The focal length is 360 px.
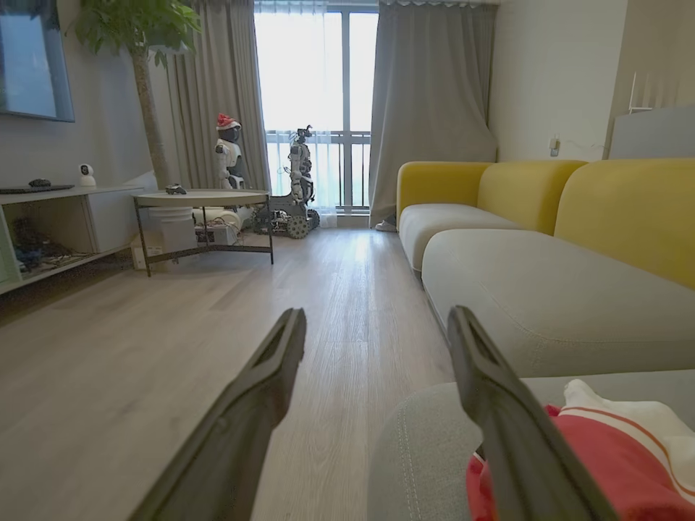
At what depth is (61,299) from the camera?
6.008ft

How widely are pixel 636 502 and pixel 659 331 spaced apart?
23.97 inches

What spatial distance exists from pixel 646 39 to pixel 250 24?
3.224 meters

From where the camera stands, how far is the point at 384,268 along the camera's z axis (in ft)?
7.304

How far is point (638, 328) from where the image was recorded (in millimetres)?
614

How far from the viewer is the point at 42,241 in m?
1.941

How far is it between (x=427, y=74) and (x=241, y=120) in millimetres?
1822

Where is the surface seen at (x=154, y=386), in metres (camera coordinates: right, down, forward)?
(-0.571, 0.373, 1.099)

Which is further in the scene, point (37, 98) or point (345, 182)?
point (345, 182)

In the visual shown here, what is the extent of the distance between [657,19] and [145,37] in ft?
10.554

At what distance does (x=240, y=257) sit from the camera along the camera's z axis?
2.548m

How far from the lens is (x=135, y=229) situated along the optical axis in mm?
2215

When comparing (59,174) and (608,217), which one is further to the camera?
(59,174)

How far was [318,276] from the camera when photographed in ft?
6.834

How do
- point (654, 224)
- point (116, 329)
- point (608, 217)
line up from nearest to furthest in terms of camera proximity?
point (654, 224), point (608, 217), point (116, 329)

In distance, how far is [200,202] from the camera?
209.2 centimetres

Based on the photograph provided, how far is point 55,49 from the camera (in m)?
2.188

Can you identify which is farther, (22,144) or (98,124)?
(98,124)

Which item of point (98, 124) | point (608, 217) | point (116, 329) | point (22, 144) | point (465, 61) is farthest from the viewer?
point (465, 61)

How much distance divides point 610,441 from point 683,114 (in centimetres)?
163.4

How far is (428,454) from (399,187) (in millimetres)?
2639

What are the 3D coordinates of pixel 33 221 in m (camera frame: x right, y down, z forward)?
(-1.662, -0.206, 1.974)

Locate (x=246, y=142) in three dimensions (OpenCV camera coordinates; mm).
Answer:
(-973, -1148, 3528)
